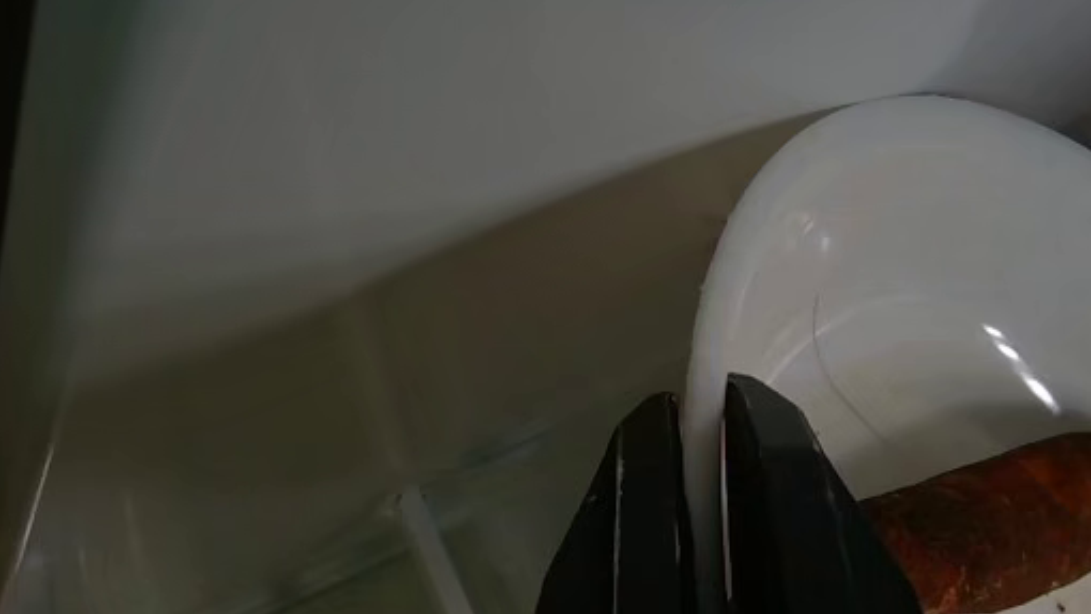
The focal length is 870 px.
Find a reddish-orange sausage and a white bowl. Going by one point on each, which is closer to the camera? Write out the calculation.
Reddish-orange sausage: at (1021, 516), depth ≈ 14.3 cm
White bowl: at (967, 315), depth ≈ 18.5 cm
Compare the depths: 14.3 < 18.5
Closer: reddish-orange sausage
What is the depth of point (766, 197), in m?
0.12
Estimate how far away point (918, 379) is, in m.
0.17
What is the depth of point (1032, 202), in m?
0.18
